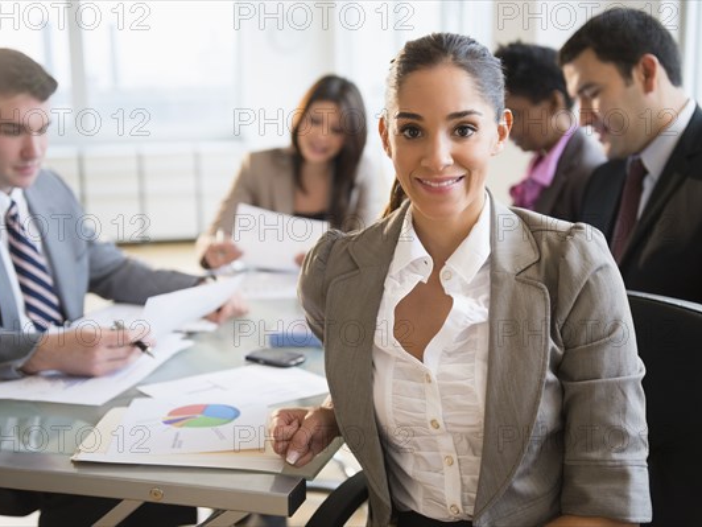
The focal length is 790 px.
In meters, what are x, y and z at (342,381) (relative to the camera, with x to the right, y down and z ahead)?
(-0.01, 0.19, 1.30)

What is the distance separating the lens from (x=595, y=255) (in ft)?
3.87

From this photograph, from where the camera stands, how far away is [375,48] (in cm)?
538

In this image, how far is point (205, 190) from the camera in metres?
6.81

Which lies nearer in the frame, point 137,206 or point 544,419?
point 544,419

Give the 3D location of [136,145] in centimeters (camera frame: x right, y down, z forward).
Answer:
(-187, -103, 691)

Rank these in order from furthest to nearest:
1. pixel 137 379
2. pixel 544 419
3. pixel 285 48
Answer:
pixel 285 48 > pixel 137 379 > pixel 544 419

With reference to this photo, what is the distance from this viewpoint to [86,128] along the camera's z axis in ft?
22.4

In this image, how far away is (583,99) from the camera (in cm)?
212

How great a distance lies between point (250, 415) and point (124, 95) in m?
5.86

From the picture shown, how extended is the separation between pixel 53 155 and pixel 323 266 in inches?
227

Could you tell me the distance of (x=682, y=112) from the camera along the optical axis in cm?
194

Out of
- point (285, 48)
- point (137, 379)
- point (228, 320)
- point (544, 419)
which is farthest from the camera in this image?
point (285, 48)

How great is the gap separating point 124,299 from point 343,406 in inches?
47.4

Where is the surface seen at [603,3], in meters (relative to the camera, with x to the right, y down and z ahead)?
(1.00, -1.03, 3.10)

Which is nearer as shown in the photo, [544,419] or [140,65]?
[544,419]

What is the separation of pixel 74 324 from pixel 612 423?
4.64 feet

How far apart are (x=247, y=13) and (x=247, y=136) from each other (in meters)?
1.06

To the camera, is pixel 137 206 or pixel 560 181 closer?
pixel 560 181

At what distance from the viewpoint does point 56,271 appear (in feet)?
6.94

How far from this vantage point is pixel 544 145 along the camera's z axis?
2641mm

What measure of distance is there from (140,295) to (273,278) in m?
0.46

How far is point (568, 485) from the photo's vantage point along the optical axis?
1.21 meters
